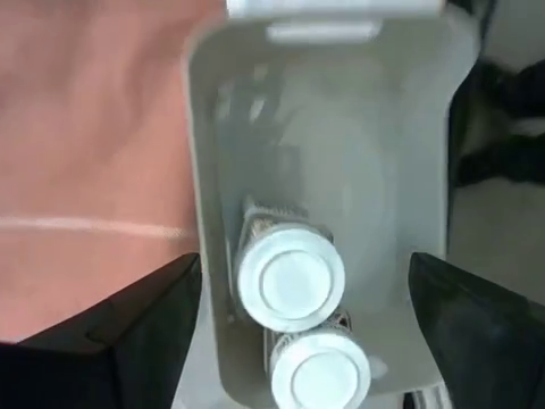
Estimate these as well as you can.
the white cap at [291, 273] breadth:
1.9 in
